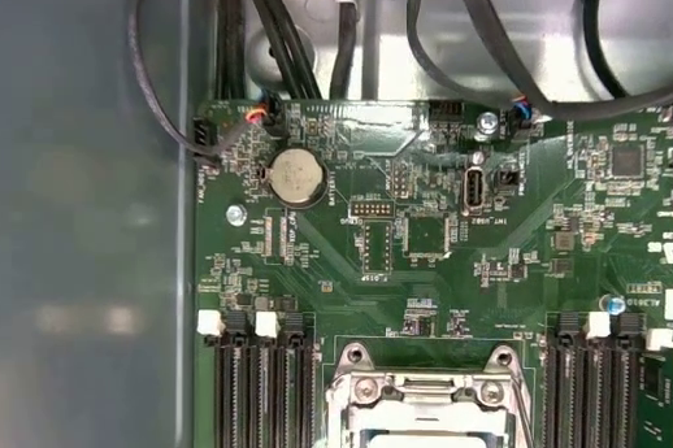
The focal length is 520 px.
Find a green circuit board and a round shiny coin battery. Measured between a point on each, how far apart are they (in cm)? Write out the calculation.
Green circuit board: at (420, 270), depth ≈ 19.4 cm
Round shiny coin battery: at (296, 177), depth ≈ 18.8 cm
Difference across the image ≈ 5.7 cm
Depth difference = 19.4 - 18.8 = 0.6 cm
Straight-line distance = √(difference across the image² + depth difference²) = √(5.7² + 0.6²) = 5.7 cm
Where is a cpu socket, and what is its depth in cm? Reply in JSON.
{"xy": [420, 390], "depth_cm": 18.8}
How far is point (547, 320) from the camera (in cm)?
19.2
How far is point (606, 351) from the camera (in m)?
0.186
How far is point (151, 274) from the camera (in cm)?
17.1
